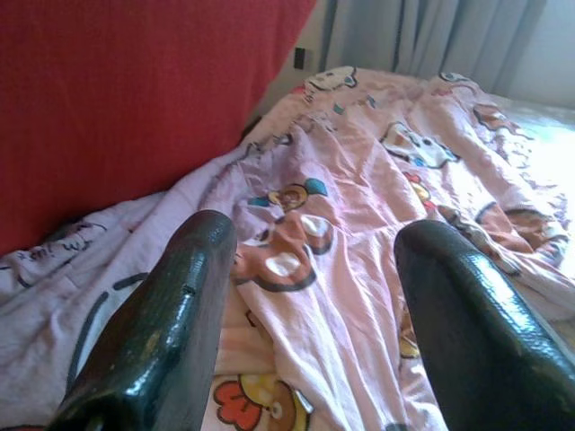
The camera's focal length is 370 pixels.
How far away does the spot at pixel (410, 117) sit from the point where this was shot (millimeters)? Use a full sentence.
The image puts the spot at pixel (410, 117) at a depth of 1014 mm.
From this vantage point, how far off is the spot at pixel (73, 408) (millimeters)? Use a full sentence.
By my estimate, the spot at pixel (73, 408) is 52 mm from the camera.
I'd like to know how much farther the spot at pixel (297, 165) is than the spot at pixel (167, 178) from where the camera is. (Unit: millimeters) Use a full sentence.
Measured from the camera, the spot at pixel (297, 165) sits behind the spot at pixel (167, 178) by 120 mm.
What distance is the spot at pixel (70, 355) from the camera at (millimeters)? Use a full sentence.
The image puts the spot at pixel (70, 355) at a depth of 364 mm.
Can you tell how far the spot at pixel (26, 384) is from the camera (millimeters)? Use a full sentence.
The distance from the camera to the spot at pixel (26, 384) is 342 mm.
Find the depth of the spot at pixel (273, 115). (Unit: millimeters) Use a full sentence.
The distance between the lens and the spot at pixel (273, 115) is 1010 mm.
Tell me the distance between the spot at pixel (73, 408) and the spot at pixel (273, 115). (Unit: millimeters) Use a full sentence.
From the spot at pixel (73, 408) to the spot at pixel (273, 115) it is 1005 mm.
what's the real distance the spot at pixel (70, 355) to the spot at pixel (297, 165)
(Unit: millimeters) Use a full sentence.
Measured point to point, the spot at pixel (70, 355) and the spot at pixel (297, 165) are 486 mm apart.
